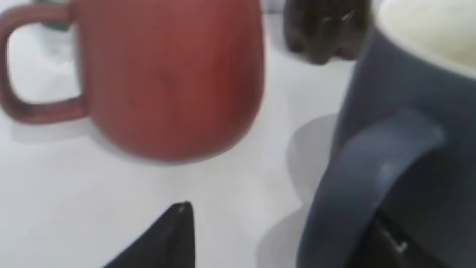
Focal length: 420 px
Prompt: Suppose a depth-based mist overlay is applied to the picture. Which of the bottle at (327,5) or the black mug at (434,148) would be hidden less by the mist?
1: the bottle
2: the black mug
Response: 2

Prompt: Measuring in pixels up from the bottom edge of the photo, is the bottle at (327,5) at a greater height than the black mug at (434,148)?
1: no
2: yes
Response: 2

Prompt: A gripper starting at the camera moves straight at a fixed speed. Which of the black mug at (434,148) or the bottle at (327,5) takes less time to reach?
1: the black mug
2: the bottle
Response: 1

